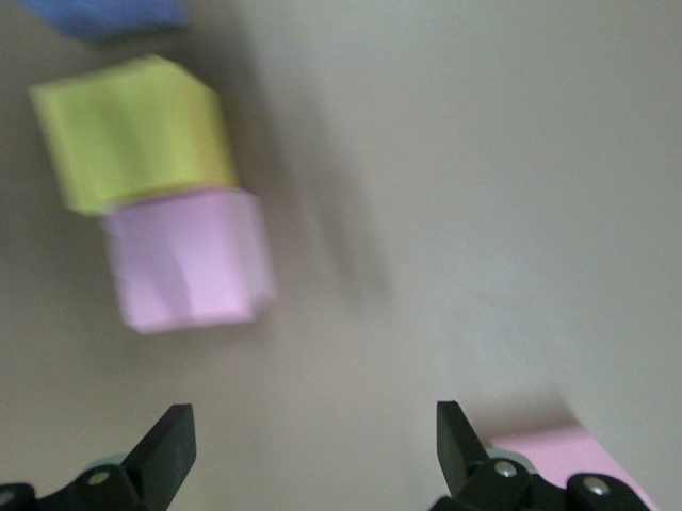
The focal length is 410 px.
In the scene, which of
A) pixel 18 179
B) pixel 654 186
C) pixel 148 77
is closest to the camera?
pixel 148 77

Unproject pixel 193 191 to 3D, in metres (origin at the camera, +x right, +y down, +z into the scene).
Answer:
(-0.072, -0.032, 0.197)

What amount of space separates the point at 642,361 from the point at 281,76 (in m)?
0.276

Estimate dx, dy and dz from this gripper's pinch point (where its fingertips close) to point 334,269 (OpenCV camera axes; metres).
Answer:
(0.005, -0.052, 0.087)

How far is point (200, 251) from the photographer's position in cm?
20.1

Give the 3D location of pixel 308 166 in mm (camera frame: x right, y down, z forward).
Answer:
(-21, -54, 244)

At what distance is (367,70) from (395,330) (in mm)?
154

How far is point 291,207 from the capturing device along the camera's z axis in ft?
0.813

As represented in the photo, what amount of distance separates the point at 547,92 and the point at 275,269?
188 mm

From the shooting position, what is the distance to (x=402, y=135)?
0.781 ft

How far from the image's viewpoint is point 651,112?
0.228 m

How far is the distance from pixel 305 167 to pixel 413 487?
0.707 ft

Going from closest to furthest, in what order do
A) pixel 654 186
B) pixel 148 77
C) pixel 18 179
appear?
pixel 148 77
pixel 654 186
pixel 18 179

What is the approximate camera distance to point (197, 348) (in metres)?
0.263

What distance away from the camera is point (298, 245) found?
9.86 inches

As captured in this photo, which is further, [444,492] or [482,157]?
[444,492]

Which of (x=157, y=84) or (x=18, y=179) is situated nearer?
(x=157, y=84)

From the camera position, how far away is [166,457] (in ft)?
0.408

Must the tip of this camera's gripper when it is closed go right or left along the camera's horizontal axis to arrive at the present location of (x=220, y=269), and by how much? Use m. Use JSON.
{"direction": "left", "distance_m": 0.050}

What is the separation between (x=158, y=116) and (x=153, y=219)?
48 mm

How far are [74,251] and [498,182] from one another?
0.264 metres

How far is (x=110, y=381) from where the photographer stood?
269mm

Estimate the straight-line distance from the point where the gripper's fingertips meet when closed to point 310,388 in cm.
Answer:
10.1

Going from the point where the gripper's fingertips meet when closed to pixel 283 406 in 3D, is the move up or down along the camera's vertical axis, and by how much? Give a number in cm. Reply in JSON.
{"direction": "down", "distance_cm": 3.6}

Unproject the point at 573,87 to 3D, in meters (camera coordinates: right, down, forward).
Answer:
(0.129, -0.095, 0.229)

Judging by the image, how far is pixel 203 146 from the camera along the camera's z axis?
204 mm
